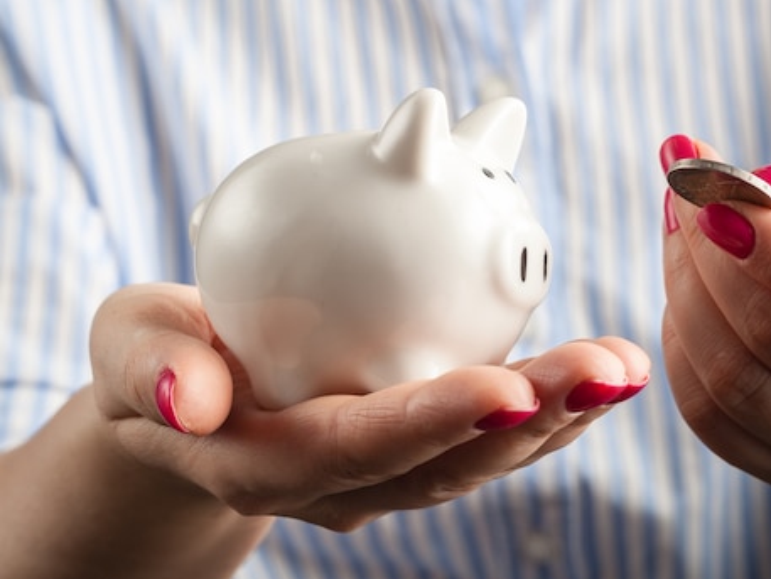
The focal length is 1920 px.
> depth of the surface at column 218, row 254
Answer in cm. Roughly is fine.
about 43 centimeters
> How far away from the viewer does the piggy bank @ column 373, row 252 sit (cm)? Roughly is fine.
about 43 centimeters
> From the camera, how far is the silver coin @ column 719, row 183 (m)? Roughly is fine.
about 0.40 meters
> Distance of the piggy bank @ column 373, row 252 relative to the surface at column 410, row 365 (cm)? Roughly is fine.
about 3 centimeters
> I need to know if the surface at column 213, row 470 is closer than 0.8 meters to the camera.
yep
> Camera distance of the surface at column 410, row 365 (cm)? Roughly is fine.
about 43 centimeters
